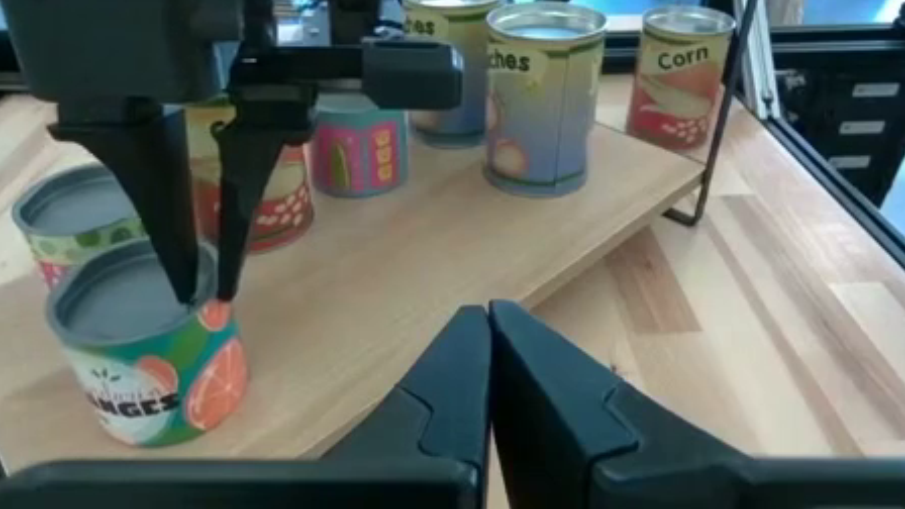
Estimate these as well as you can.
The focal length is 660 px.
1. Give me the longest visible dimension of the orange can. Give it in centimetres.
8 cm
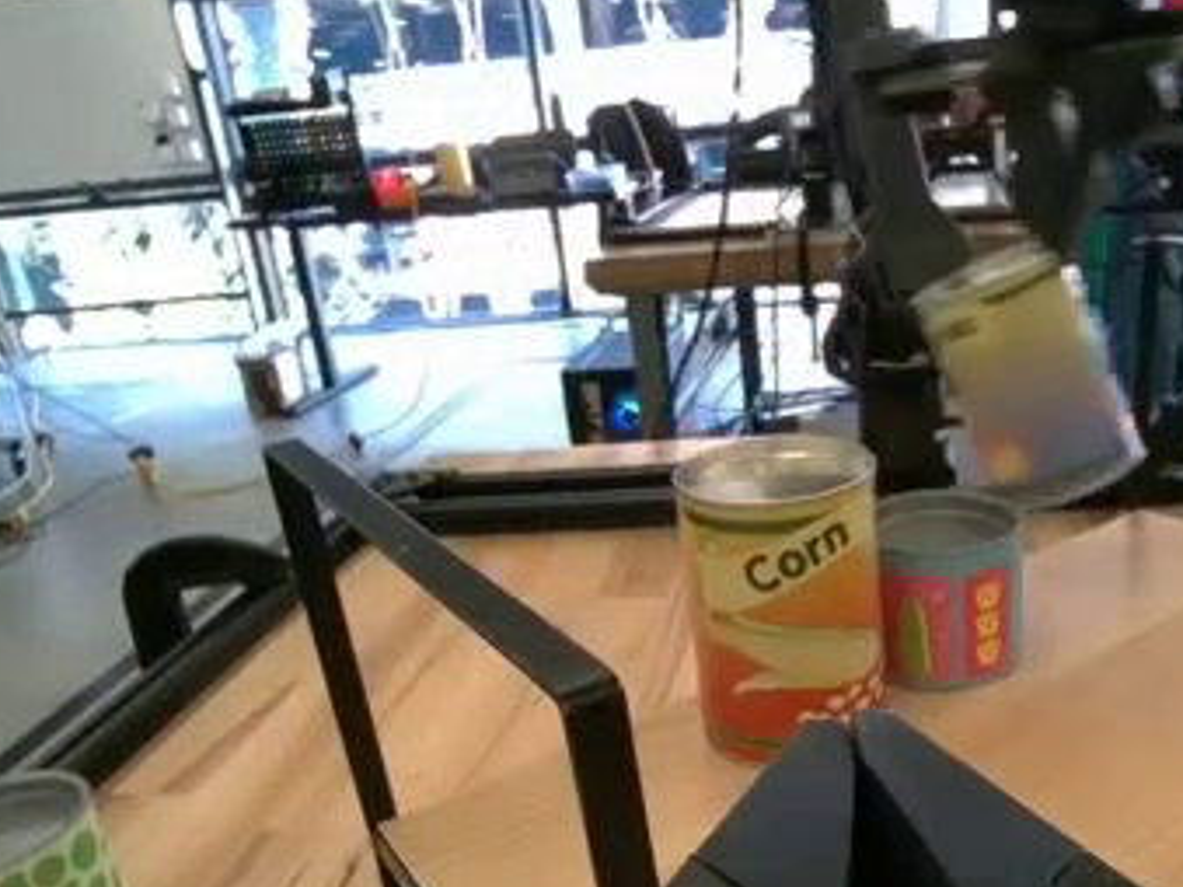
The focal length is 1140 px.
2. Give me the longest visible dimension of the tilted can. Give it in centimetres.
11 cm
